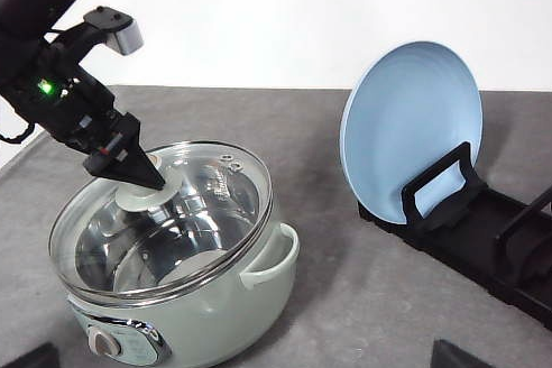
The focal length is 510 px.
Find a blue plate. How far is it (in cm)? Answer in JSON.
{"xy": [413, 108], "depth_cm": 58.6}
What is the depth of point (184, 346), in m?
0.48
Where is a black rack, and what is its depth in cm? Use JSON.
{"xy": [531, 257], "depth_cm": 51.7}
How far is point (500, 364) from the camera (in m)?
0.47
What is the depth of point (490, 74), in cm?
75.0
